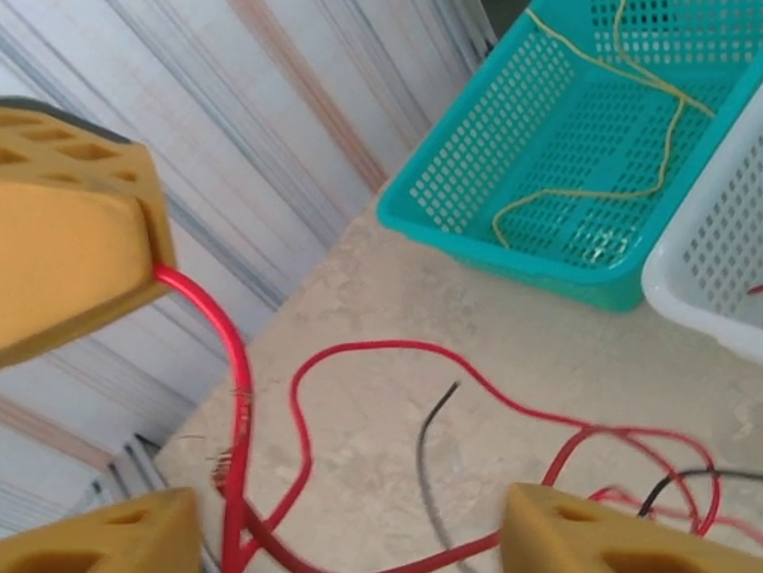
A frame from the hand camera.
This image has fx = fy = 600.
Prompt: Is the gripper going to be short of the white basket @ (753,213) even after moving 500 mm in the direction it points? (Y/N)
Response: N

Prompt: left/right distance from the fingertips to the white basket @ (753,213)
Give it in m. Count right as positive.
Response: 0.284

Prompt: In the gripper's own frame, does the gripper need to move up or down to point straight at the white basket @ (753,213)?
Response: down

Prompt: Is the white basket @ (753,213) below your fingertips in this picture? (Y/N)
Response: N

